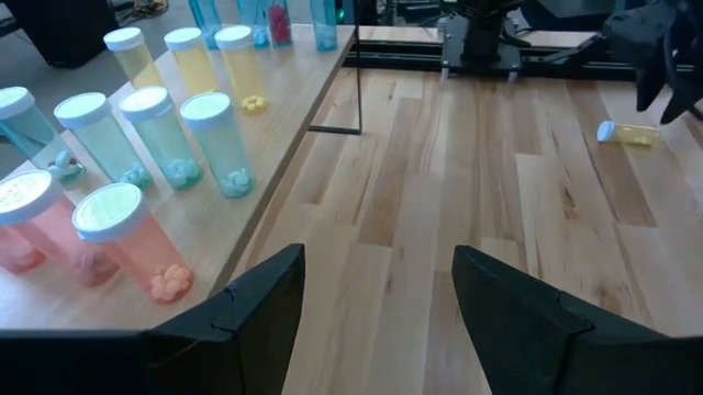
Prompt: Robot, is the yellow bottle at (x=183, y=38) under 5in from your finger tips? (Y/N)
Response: N

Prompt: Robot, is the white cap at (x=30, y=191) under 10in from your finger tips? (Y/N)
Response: Y

